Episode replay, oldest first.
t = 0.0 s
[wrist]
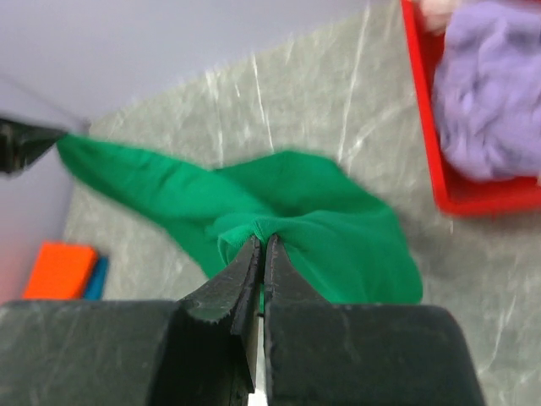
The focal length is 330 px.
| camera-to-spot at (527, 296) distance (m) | 0.37 |
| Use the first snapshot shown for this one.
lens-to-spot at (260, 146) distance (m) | 0.60 |
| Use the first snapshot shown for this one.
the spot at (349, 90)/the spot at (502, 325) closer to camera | spot at (502, 325) |
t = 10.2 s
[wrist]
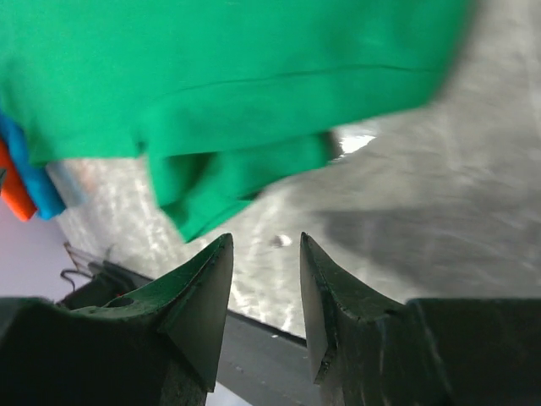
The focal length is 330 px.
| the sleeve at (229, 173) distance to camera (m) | 0.16 |
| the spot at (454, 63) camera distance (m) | 0.09 |
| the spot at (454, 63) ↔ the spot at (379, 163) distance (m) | 0.04 |
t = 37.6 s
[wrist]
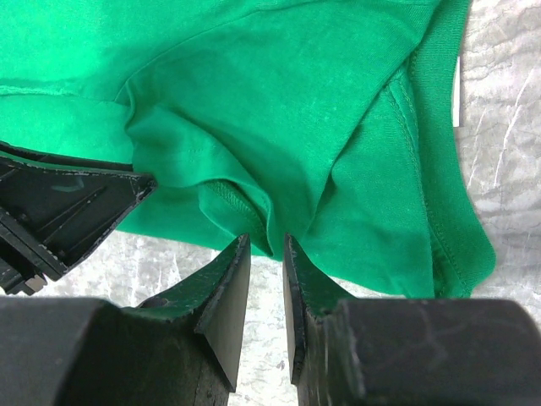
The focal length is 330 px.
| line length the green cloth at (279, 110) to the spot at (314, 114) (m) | 0.02 |
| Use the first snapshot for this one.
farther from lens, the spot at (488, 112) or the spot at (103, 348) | spot at (488, 112) |
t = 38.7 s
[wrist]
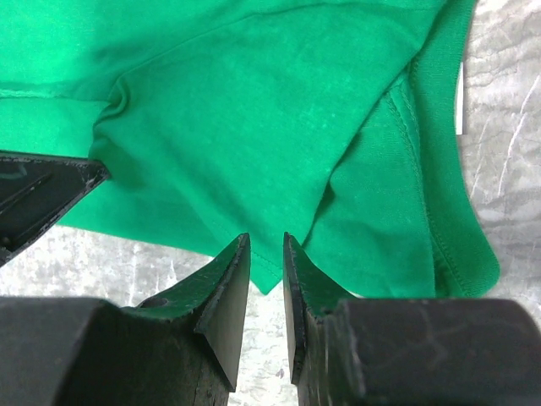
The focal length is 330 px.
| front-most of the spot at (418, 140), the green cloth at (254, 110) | spot at (418, 140) |
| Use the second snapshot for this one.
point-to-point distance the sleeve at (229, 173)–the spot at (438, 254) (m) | 0.10 |
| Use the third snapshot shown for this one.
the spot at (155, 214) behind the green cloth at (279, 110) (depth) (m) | 0.08 |
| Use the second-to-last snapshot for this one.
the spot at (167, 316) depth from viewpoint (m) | 0.06 |
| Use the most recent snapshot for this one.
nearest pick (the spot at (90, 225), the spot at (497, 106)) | spot at (497, 106) |
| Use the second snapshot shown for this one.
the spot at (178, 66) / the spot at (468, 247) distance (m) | 0.15 |
